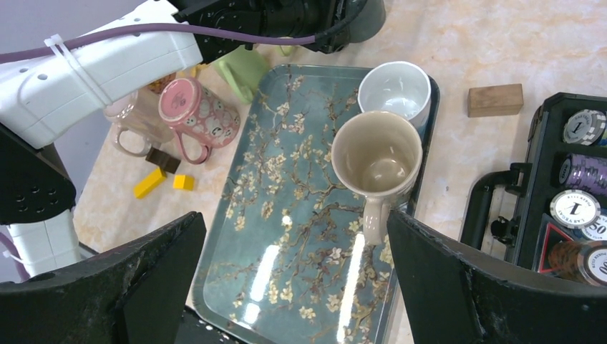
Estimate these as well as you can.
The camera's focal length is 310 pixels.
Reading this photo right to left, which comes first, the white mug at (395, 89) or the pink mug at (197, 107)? The white mug.
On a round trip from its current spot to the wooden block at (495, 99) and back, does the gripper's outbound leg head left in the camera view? No.
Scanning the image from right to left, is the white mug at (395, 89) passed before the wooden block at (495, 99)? No.
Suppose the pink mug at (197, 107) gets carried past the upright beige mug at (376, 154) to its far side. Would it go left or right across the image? Right.
